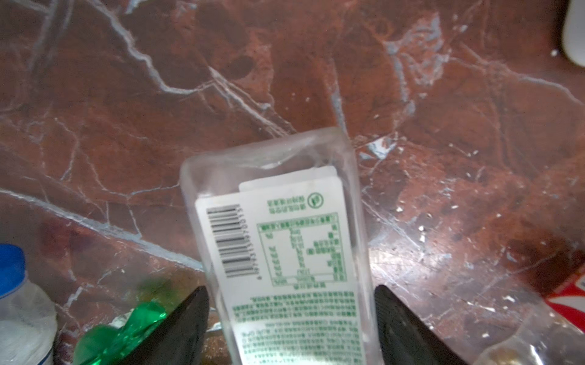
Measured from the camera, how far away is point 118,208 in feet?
0.409

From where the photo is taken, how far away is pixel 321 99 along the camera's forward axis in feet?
0.327

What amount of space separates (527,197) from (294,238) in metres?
0.119

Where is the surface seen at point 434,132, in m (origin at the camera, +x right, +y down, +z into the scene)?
(0.068, -0.022, 0.098)

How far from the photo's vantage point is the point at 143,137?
4.44 inches

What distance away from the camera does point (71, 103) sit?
0.112 m

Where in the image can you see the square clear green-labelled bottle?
(279,221)

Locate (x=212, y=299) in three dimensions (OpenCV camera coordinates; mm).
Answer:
(-51, 71, 133)

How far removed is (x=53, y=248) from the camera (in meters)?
0.136

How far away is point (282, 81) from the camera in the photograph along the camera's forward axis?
100 mm

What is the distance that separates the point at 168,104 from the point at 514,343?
232mm

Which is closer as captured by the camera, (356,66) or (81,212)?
(356,66)

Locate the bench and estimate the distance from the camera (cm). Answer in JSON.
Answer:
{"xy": [126, 94], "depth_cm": 10.8}

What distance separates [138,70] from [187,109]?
30 mm

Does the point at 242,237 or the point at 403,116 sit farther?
the point at 403,116

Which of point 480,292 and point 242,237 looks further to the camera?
point 480,292

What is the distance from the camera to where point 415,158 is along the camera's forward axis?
0.334 feet

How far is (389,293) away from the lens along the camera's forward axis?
85 millimetres

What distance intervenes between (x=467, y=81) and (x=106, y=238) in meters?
0.214
